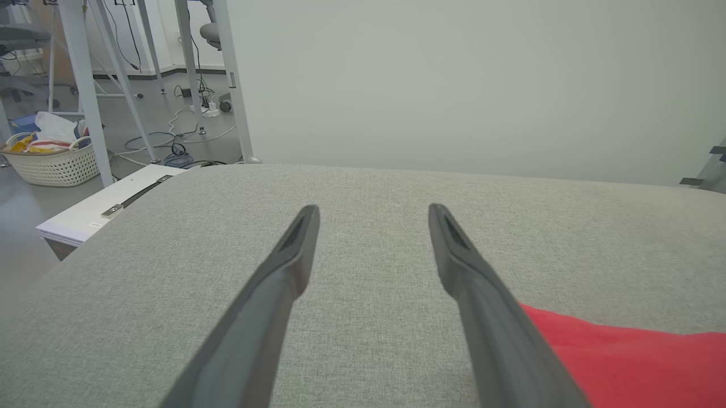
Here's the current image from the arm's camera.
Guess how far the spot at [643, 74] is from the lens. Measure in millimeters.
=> ~549 mm
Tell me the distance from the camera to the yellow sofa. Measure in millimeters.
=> not found
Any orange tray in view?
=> no
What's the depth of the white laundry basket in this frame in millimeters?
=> ~935 mm
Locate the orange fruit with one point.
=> orange fruit not found
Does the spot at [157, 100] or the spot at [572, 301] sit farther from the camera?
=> the spot at [157, 100]
